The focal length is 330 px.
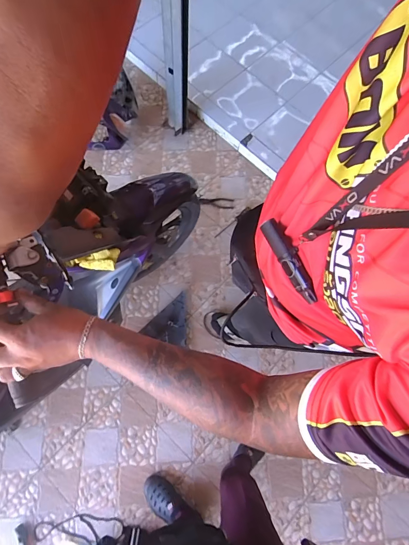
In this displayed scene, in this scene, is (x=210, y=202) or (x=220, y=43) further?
(x=220, y=43)

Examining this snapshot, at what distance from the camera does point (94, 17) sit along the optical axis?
0.13m

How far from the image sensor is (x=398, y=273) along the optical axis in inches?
9.25

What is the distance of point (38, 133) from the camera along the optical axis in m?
0.14

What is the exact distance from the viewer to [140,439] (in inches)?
48.48

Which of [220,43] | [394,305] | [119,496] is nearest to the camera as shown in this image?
[394,305]

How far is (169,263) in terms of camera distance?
1.46m

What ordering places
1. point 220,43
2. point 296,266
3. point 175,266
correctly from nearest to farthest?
point 296,266
point 175,266
point 220,43

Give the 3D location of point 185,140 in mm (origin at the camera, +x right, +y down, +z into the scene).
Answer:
(-99, -673, 1667)

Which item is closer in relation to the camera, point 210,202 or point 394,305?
point 394,305

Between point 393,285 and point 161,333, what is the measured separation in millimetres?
1157

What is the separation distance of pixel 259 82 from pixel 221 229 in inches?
35.32

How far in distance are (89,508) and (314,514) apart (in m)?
0.80

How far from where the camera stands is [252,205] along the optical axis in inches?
61.28

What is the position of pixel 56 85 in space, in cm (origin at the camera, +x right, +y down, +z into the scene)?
(-6.1, -7.7, 13.4)

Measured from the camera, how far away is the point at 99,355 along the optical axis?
0.40 m

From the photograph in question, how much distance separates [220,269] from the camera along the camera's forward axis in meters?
1.46

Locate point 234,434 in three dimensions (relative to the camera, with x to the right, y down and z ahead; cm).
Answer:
(3.1, 17.0, 34.3)

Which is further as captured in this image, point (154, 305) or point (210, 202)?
point (210, 202)

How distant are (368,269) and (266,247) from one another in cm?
22.3

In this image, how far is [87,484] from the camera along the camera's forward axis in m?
1.19

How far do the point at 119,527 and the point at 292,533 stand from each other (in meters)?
0.60

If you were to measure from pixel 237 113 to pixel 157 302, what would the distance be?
1.09 metres
